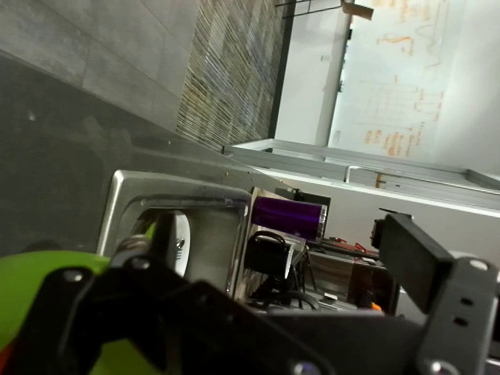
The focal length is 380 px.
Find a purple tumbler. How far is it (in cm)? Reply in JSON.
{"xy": [296, 217], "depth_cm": 85.0}
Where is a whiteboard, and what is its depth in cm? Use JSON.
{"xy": [403, 43], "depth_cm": 466.6}
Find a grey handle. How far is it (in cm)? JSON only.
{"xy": [394, 175], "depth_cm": 310.1}
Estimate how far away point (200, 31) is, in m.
2.447
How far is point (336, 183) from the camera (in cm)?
233.0
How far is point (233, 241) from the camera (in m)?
0.795
